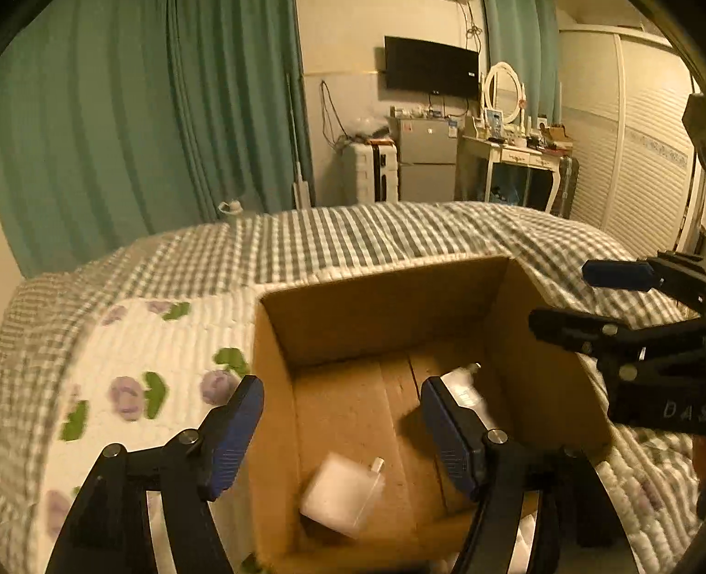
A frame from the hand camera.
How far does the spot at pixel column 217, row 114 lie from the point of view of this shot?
1.6 m

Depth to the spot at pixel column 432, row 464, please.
0.2 m

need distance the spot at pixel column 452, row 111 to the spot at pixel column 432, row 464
2.3 m

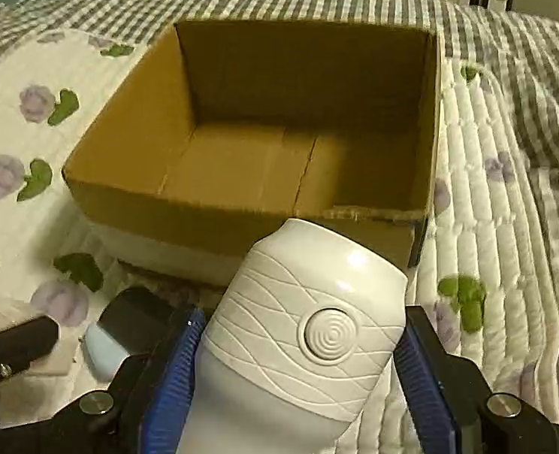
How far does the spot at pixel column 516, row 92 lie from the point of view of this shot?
0.4 m

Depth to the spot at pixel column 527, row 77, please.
0.4 m

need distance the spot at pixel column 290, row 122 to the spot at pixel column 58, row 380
0.3 m

